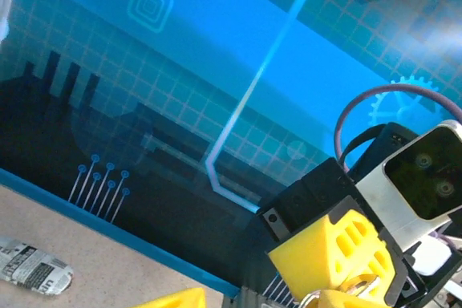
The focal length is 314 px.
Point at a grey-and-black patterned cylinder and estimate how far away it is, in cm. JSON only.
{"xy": [32, 268], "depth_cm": 49.9}
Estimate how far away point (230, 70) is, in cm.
63.2
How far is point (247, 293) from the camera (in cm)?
79.8
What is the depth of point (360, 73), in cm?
62.8
